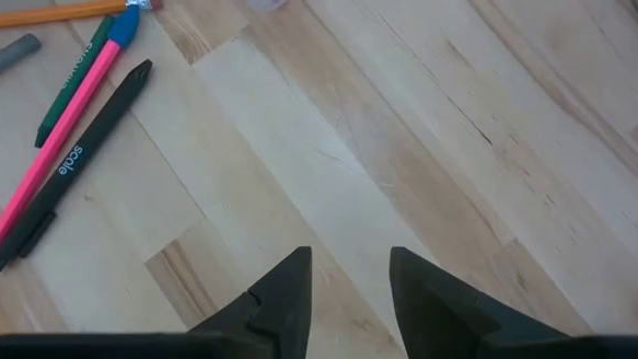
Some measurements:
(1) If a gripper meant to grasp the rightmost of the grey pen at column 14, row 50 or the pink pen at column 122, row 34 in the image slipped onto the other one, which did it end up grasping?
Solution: the grey pen
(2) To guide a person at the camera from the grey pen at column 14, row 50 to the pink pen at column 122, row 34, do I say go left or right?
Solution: right
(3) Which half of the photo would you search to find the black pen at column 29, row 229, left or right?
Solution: left
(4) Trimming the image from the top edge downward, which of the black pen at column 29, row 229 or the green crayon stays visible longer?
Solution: the black pen
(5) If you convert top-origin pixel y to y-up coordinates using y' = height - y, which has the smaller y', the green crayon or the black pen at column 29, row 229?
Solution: the black pen
